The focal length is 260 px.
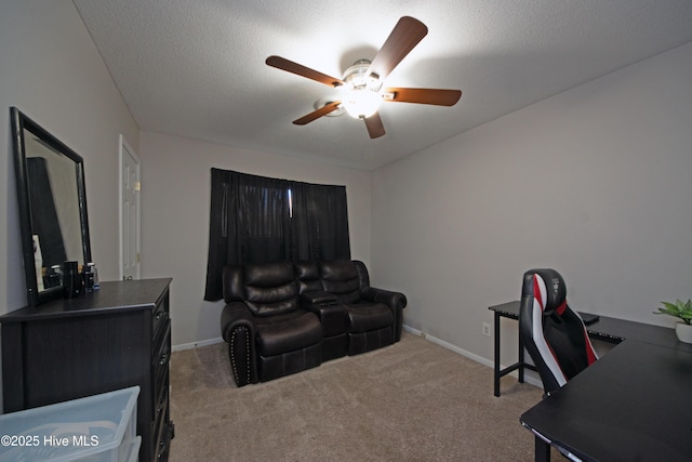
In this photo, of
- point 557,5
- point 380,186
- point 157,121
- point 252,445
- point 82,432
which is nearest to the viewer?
point 82,432

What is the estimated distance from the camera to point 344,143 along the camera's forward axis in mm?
3311

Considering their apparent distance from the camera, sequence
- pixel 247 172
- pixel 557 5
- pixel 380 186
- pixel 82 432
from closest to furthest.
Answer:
pixel 82 432 < pixel 557 5 < pixel 247 172 < pixel 380 186

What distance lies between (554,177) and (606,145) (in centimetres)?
38

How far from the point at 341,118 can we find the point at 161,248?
250 cm

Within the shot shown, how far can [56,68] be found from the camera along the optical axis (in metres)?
1.18

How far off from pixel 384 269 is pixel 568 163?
8.81 feet

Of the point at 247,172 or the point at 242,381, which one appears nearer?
the point at 242,381

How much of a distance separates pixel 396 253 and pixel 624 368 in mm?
2936

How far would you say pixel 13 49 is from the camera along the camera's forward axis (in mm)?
896

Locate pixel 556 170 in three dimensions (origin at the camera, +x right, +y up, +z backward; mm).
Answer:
(1791, 516, -2252)

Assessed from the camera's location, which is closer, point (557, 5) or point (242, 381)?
point (557, 5)

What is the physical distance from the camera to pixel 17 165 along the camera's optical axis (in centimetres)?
90

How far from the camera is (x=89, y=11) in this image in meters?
1.39

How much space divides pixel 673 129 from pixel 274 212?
371 centimetres

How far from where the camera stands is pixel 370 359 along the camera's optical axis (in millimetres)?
2867

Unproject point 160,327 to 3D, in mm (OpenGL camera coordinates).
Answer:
(-889, -461, -1268)

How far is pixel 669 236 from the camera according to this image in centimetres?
171

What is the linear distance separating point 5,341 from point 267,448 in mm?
1460

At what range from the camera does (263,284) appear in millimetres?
3199

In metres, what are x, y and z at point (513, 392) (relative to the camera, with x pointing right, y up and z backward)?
(1.43, -1.37, -2.26)

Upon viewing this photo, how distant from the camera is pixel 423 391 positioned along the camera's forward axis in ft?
7.48

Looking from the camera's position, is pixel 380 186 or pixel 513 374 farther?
pixel 380 186
